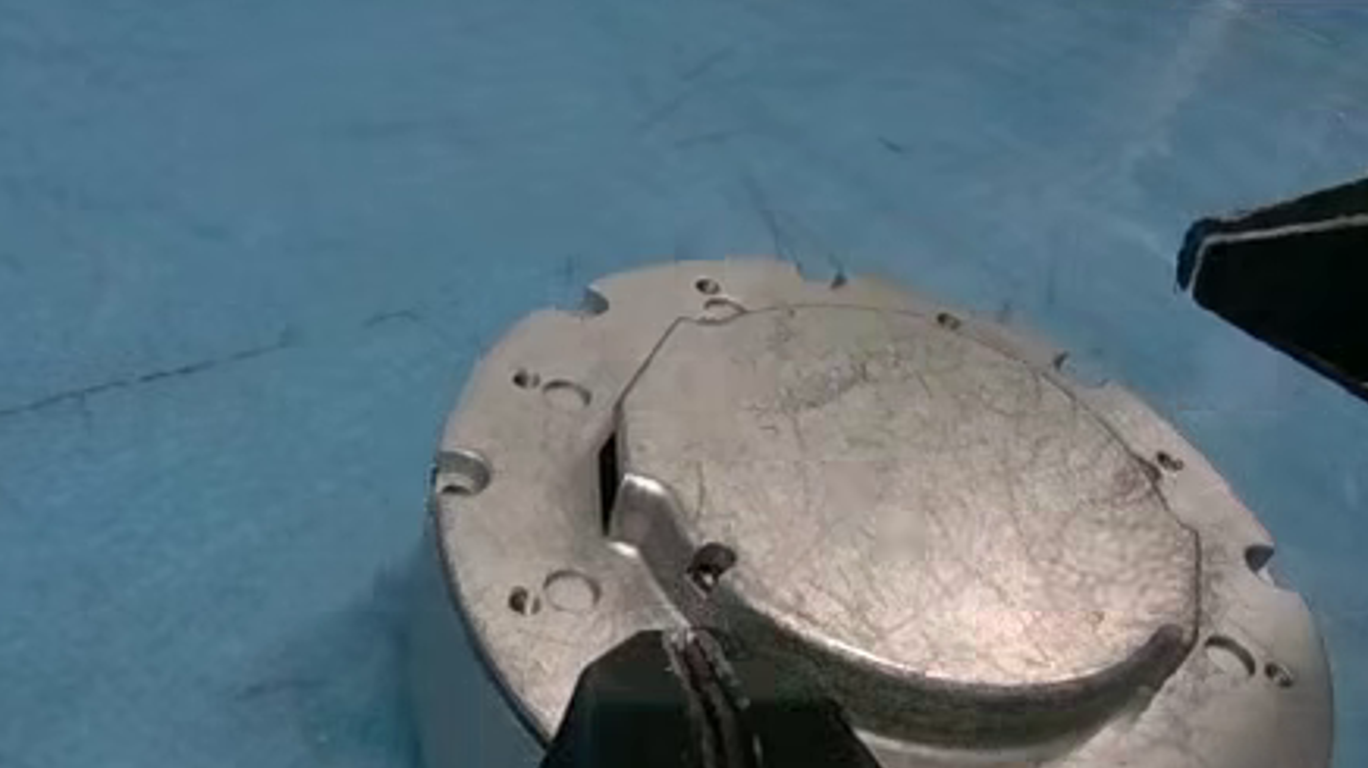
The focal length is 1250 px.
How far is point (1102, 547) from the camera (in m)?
0.125
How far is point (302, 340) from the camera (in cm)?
18.7
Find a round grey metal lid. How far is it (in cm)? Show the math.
Location: (848, 474)
Endpoints: (433, 520), (1329, 678)
Apparent span = √((1329 − 433)² + (678 − 520)²) = 910 px
Actual span ≈ 9.5 cm
Distance from the camera = focal length × actual span / apparent span = 1250 × 9.5 / 910 = 13.0 cm
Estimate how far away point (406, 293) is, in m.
0.202
